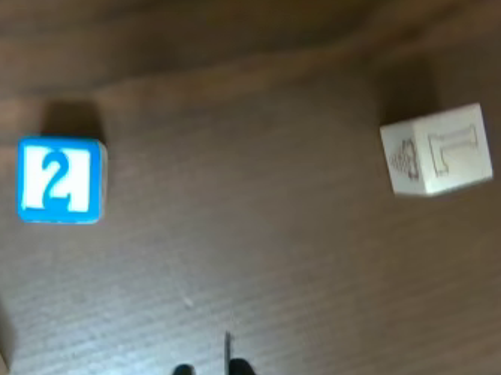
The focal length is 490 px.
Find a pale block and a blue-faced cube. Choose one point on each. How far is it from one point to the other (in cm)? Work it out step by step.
Pale block: at (434, 144), depth ≈ 19.1 cm
Blue-faced cube: at (62, 163), depth ≈ 17.6 cm
Gap across the image ≈ 14.3 cm
Depth gap = 19.1 − 17.6 = 1.5 cm
Total distance = √(gap across the image² + depth gap²) = √(14.3² + 1.5²) = 14.4 cm
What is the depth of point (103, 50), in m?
0.20
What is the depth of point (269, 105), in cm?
21.3
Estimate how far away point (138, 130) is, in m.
0.21
